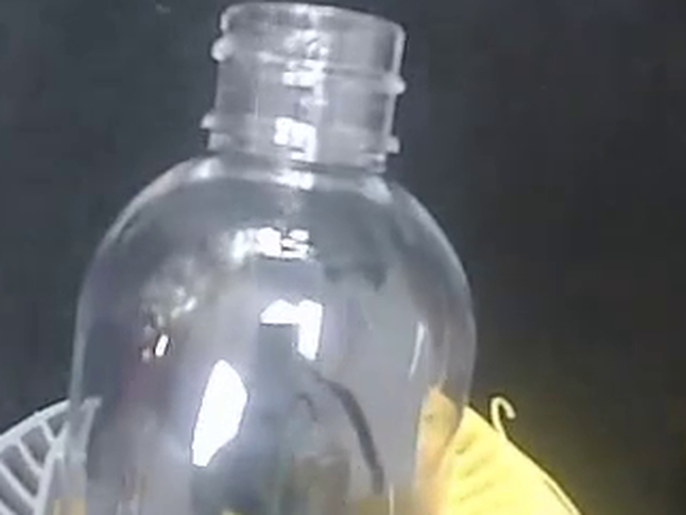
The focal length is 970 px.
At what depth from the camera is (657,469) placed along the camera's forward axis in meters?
0.152

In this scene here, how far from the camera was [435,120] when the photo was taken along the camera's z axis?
13.8cm

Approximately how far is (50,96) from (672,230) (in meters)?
0.090

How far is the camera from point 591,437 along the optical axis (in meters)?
0.148

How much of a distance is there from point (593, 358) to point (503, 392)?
14mm

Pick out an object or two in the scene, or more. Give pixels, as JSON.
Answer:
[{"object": "clear plastic bottle", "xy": [267, 277]}]

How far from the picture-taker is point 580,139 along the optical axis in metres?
0.142

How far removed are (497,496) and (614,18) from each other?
0.224 feet

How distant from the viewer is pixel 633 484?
15.1 cm

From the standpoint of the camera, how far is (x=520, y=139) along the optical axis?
0.463 ft

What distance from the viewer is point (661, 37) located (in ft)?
0.459

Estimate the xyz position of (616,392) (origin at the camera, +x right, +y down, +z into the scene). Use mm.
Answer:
(40, 20, 149)

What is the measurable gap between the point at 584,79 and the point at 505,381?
0.044 m

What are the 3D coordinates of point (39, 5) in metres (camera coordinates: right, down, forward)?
(-0.041, -0.034, 0.127)

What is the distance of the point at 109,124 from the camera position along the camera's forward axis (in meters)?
0.133
